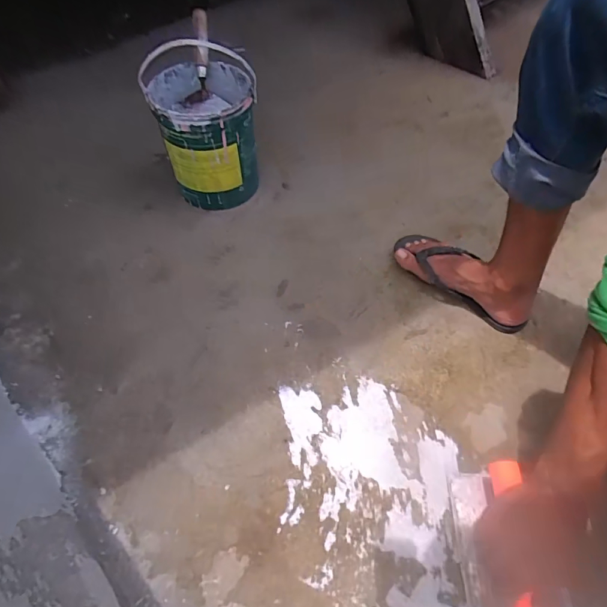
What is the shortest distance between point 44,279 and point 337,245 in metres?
0.504

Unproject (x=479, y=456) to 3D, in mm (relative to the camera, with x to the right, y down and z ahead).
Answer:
(239, 207, 566)

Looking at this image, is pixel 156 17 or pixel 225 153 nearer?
pixel 225 153

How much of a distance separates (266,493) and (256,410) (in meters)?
0.109

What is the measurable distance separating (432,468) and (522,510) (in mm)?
133

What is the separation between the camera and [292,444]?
574 mm

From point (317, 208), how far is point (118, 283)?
398 millimetres

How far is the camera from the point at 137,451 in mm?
560

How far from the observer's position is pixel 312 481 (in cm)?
54.7

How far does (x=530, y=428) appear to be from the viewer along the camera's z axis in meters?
0.584

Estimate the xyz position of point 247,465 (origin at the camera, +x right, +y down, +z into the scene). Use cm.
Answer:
(-7.3, 21.2, 55.4)

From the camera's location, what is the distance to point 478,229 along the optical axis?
0.797 metres

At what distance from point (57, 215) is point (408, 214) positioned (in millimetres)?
667

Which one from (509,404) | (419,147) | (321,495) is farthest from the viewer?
(419,147)

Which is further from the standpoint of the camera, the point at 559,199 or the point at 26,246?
the point at 26,246

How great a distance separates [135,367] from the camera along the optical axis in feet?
2.063

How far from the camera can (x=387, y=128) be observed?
98.7 centimetres

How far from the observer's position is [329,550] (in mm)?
504

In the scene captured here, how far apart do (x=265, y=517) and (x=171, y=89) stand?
69.9 cm

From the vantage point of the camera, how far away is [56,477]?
0.542 metres

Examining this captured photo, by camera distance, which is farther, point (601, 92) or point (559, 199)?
point (559, 199)

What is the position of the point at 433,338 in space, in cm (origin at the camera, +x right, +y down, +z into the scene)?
(20.8, 5.6, 67.0)

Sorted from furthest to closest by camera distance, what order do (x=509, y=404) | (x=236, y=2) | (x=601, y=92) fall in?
(x=236, y=2) > (x=509, y=404) > (x=601, y=92)
